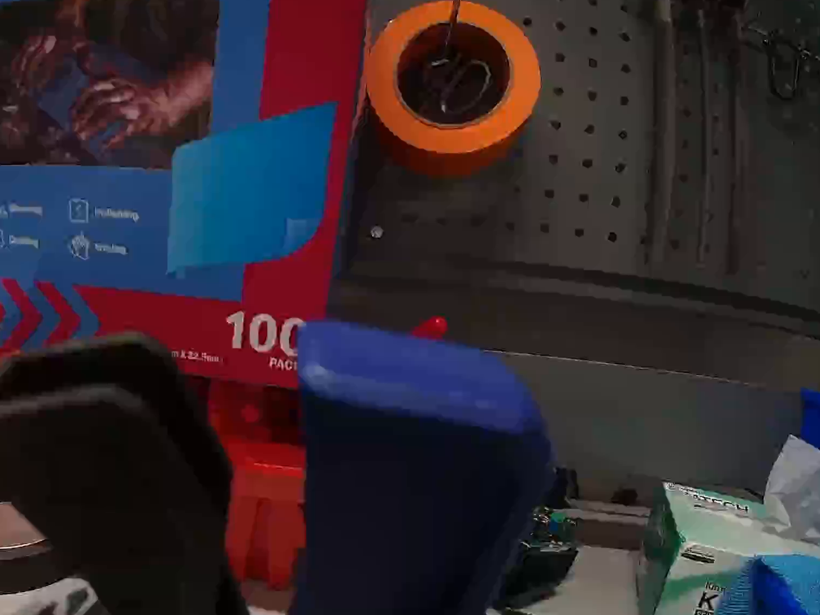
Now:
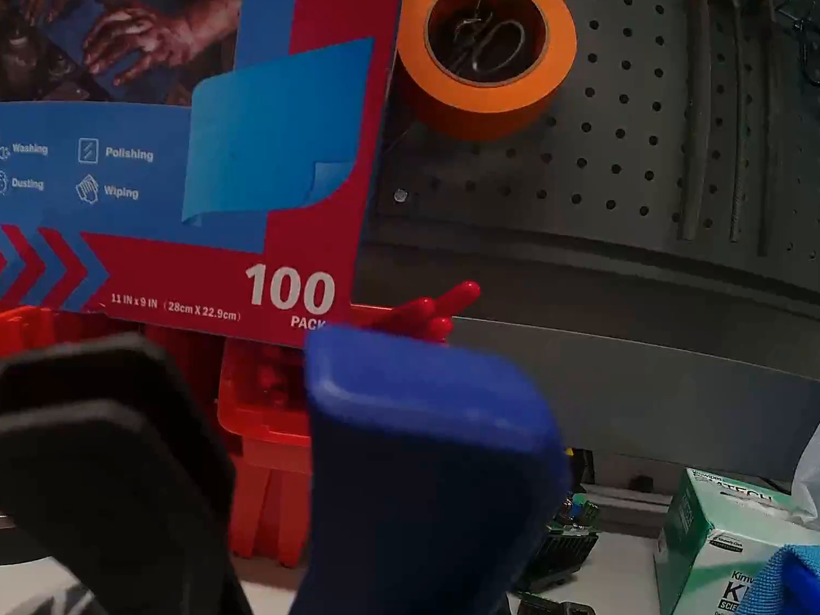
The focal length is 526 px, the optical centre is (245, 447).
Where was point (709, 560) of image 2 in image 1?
[682, 572]
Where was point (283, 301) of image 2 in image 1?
[261, 345]
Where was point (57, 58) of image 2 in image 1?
[47, 126]
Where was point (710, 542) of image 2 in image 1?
[682, 555]
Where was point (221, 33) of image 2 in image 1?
[197, 101]
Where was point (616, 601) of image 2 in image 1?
[596, 612]
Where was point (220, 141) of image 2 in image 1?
[199, 201]
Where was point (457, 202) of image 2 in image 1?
[431, 236]
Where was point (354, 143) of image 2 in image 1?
[321, 201]
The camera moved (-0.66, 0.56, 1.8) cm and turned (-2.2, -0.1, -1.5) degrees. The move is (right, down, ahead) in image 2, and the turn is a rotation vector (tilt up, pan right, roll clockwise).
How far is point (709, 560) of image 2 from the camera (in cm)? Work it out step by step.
Match in image 1: (682, 572)
Lens distortion: too large to triangulate
Depth: about 26.0 cm
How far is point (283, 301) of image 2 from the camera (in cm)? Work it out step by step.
Match in image 1: (261, 345)
Lens distortion: small
Corrected for the turn = (261, 345) rotated by (2.2, 0.1, 1.5) degrees = (265, 324)
Parallax in y = 324 - 301 = 23 px
Pixels from centre = 324 - 447 = -123 px
Depth = (focal length * move down - pixels from centre * move ahead) / parallax = (526 * 0.56 - (-123) * 1.8) / 23 = (294.56 - (-221.4)) / 23 = 515.96 / 23 = 22.4 cm
